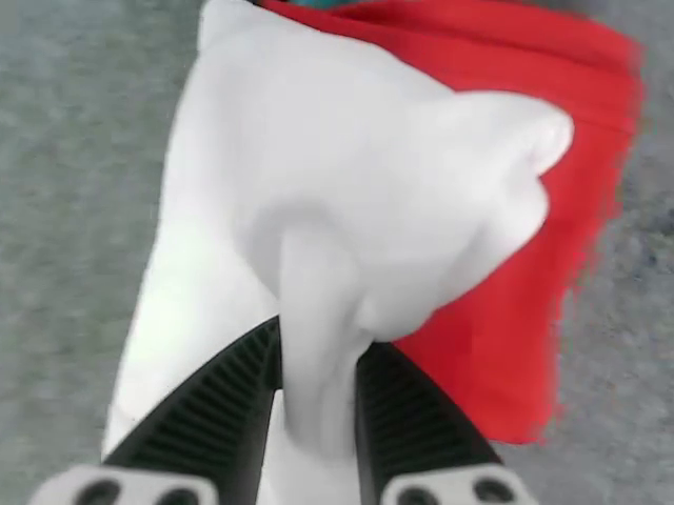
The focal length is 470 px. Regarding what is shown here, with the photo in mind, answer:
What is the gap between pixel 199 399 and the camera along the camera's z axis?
9.5 cm

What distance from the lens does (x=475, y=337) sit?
19.6cm

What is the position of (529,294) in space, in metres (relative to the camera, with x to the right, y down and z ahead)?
(0.074, 0.017, 0.194)

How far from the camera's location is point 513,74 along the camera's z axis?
7.42 inches

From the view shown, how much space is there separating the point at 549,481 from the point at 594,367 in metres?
0.066

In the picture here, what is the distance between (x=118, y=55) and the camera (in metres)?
0.241

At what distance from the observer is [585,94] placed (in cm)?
18.9

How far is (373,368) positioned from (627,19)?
0.692ft

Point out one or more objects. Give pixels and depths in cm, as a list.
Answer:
- red shirt (506, 315): 19.4 cm

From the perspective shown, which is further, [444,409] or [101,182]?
[101,182]

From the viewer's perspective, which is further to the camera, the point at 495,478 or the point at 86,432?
the point at 86,432

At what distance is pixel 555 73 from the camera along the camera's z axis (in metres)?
0.188

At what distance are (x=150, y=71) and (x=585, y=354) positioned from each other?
262 mm

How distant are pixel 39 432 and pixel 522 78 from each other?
1.046 feet

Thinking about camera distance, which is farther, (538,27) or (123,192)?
(123,192)

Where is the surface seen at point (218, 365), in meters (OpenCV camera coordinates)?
(-0.029, 0.025, 0.106)

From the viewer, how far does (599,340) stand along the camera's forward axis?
0.239m

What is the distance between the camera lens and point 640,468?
246 millimetres
